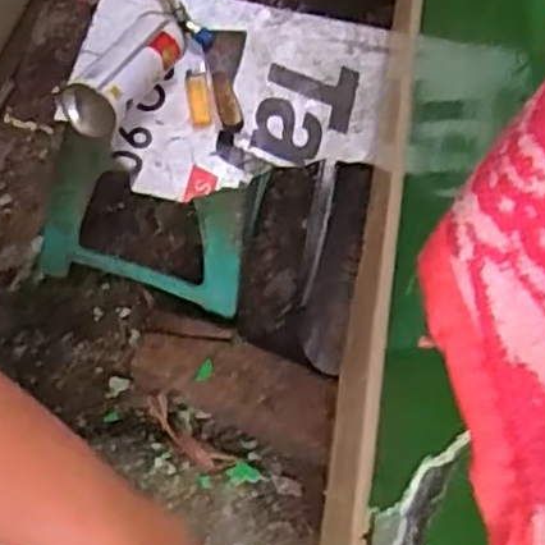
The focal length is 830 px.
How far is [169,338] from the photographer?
4.130 feet

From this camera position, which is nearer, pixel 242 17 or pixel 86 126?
pixel 86 126

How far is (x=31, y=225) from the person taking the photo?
4.480ft

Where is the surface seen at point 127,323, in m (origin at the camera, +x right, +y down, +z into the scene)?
(-0.233, 0.080, 1.324)

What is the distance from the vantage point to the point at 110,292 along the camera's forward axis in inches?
52.50

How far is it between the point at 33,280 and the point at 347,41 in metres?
0.662

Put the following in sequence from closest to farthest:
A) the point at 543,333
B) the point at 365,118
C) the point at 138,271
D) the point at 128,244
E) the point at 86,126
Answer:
the point at 543,333, the point at 86,126, the point at 365,118, the point at 138,271, the point at 128,244

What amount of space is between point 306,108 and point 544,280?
0.696 meters

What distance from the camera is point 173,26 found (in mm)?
900

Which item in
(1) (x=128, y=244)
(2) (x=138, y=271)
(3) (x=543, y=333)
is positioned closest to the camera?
(3) (x=543, y=333)

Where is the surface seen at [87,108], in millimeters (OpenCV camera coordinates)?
(-190, -168, 824)

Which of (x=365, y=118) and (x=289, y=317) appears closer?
(x=365, y=118)

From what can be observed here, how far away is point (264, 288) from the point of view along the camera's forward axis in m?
1.413

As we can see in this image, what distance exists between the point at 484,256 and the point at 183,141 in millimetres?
663

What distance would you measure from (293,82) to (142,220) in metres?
0.503

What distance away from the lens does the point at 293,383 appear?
49.64 inches

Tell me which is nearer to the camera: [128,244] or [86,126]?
[86,126]

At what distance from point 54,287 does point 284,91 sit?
1.889ft

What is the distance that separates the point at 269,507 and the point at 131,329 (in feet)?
1.107

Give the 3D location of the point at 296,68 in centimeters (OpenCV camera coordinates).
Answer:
(2.9, -24.5, 97.8)

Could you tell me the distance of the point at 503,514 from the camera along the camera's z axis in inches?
12.27

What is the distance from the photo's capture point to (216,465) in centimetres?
126.8

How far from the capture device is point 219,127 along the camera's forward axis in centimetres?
91.4
